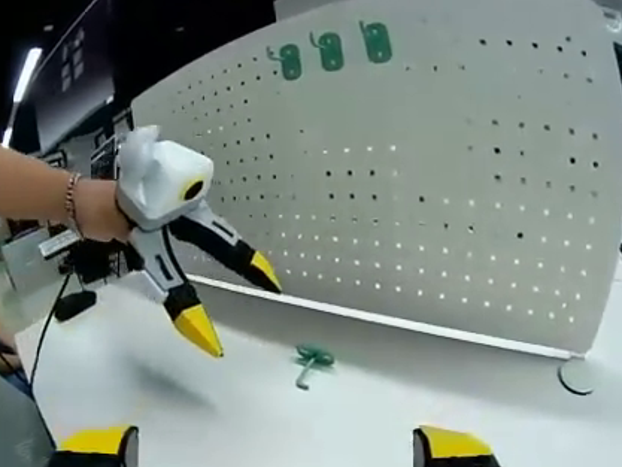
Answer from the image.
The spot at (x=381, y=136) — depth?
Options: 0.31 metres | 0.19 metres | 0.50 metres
0.31 metres
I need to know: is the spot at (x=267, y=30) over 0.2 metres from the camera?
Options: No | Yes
Yes
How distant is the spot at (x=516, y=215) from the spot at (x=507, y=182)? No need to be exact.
0.03 metres.
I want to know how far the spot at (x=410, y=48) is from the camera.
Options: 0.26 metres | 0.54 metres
0.26 metres
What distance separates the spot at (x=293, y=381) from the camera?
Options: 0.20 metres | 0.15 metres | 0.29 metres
0.29 metres
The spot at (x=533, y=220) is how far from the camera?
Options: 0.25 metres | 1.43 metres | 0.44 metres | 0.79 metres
0.25 metres
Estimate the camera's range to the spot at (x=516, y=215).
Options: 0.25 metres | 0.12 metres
0.25 metres
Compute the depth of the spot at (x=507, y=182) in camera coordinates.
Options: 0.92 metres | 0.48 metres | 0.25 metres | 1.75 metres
0.25 metres
